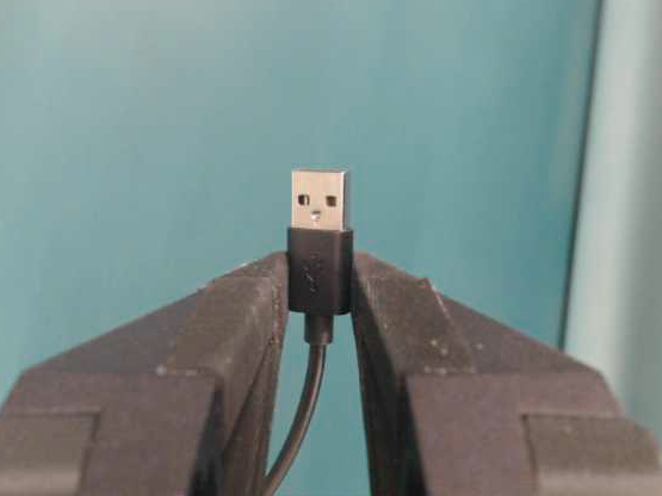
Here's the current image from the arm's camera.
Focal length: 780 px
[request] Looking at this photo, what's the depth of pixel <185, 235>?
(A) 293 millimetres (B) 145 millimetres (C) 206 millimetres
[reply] A
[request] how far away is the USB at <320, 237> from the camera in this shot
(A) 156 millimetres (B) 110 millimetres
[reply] A
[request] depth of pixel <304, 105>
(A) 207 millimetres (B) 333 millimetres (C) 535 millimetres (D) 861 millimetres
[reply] B
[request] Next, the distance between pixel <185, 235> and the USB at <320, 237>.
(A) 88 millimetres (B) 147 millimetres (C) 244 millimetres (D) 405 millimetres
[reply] B
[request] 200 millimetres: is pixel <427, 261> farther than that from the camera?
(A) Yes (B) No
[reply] A
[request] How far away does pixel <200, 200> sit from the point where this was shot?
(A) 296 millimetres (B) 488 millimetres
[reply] A
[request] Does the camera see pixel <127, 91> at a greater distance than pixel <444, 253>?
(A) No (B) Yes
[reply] A
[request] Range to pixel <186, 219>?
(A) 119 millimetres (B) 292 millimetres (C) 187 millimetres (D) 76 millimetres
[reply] B
